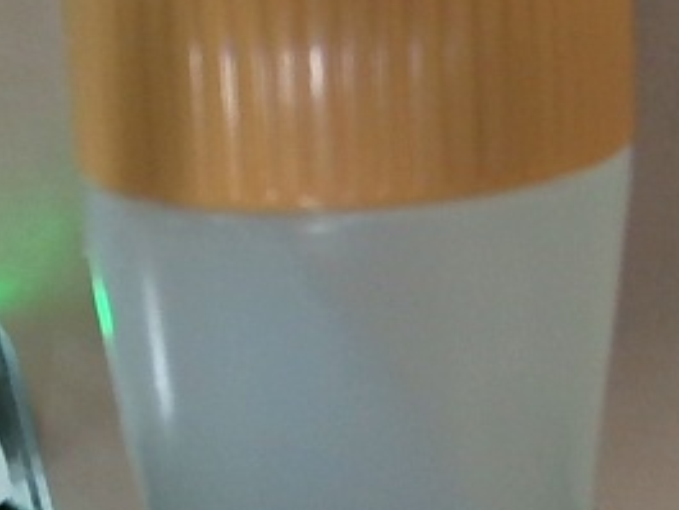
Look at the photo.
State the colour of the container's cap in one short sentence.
The cap is orange.

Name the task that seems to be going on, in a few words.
Possibly approaching or handling a capped container.

Who's closer to the camera, the spot at pixel (554,208) or the whitish sauce bottle at (359,401)? Format: JSON
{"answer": "whitish sauce bottle at (359,401)"}

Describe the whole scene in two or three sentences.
A close-up shows a translucent whitish container with a ridged orange cap, against a plain brownish background. A green glow appears at the left, with a green reflection on the container's side. Part of a dark, shiny-edged object is visible at the lower left.

